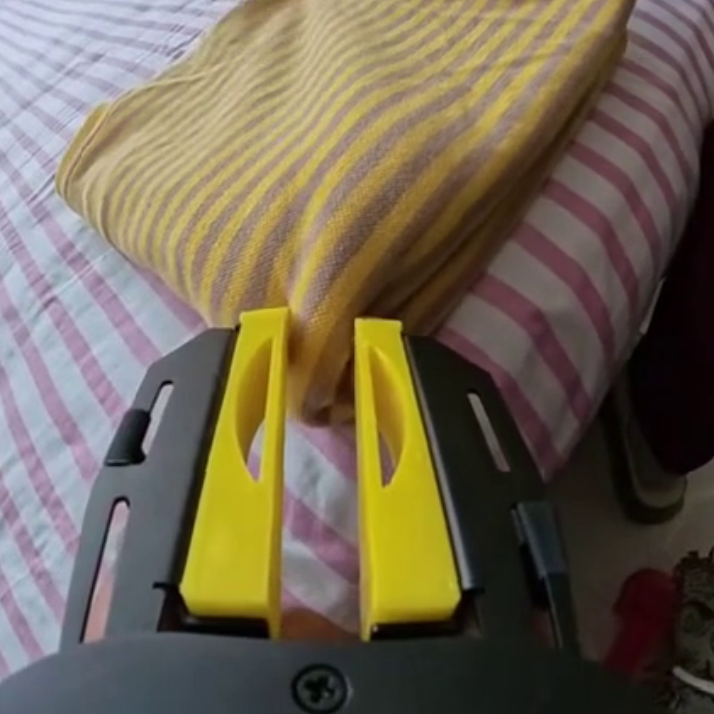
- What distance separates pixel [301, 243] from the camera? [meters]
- 0.210 meters
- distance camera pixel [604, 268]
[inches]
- 10.5 inches
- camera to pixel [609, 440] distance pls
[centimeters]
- 74.8 centimeters
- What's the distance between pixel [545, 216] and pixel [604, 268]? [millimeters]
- 50 millimeters
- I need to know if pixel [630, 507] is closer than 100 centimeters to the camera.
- yes
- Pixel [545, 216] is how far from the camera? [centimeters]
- 26.2 centimeters
